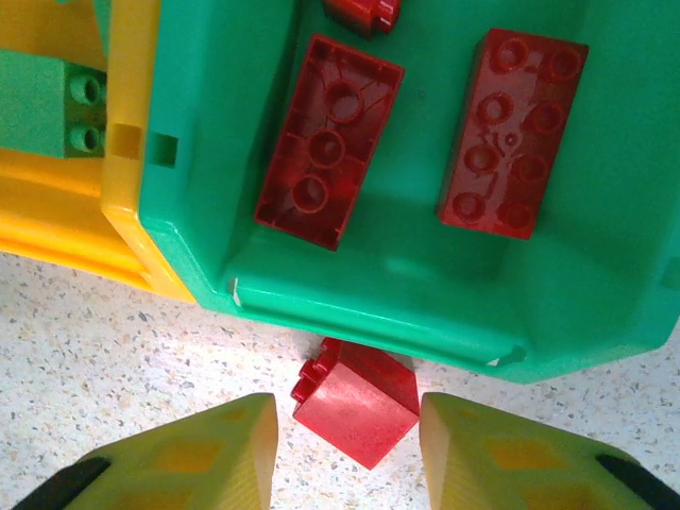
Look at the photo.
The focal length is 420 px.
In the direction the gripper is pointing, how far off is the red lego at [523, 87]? 7.4cm ahead.
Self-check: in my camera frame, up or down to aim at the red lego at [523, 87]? That's a move up.
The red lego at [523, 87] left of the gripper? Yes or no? no
